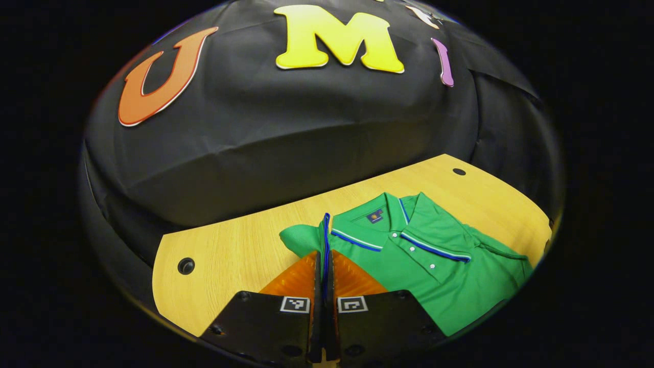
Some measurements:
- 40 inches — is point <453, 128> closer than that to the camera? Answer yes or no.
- yes
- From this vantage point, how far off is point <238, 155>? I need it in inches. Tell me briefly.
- The estimated depth of point <238, 155> from the camera is 11.2 inches.
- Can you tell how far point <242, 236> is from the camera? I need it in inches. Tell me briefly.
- The distance from the camera to point <242, 236> is 11.5 inches.
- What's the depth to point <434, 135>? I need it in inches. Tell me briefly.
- The depth of point <434, 135> is 17.7 inches.
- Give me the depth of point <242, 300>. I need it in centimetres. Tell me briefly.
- Seen from the camera, point <242, 300> lies at a depth of 5.6 centimetres.
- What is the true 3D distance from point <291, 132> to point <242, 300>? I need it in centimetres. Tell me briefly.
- The estimated distance from point <242, 300> to point <291, 132> is 31.1 centimetres.
